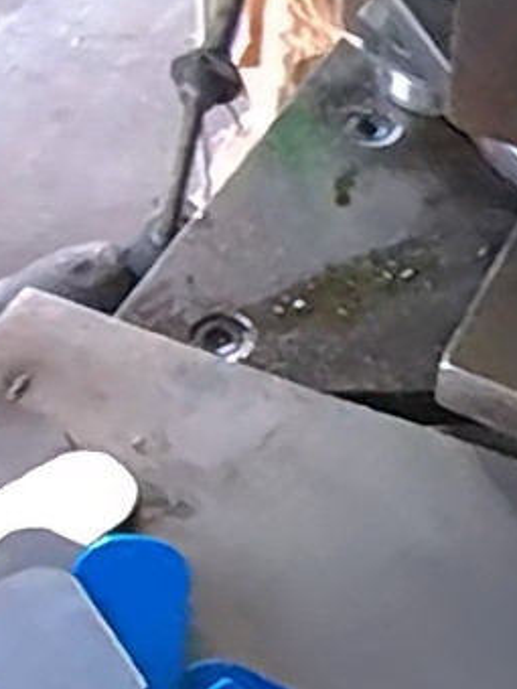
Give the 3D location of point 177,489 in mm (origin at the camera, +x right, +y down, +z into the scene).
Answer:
(-33, 58, 482)

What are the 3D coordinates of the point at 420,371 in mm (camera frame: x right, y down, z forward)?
(70, 12, 517)

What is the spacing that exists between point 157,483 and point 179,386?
50 mm

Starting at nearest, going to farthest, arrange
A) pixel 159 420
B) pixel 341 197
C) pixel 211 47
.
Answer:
pixel 159 420 → pixel 341 197 → pixel 211 47

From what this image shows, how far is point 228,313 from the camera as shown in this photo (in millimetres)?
546

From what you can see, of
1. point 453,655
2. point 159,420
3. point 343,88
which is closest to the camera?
point 453,655

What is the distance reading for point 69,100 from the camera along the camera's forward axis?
2.052 meters

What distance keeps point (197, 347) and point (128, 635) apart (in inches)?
5.64

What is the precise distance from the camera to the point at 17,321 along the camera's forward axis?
53.8 centimetres

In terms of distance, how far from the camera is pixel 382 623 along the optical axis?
1.459 ft

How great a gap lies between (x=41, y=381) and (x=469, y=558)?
0.646 feet

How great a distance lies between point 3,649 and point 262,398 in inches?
5.99

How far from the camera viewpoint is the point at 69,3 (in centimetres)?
234.1

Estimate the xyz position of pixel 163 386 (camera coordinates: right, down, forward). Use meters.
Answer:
(-0.041, 0.018, 0.516)

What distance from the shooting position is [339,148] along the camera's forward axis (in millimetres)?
614

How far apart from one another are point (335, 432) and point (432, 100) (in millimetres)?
227

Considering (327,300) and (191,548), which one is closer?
(191,548)

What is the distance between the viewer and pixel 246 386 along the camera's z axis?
516mm

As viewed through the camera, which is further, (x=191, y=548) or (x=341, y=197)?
(x=341, y=197)

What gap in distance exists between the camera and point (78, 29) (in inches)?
91.76

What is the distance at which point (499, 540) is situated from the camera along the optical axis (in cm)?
45.9

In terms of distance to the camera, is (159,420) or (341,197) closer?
(159,420)

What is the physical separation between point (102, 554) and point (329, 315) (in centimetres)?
15.9
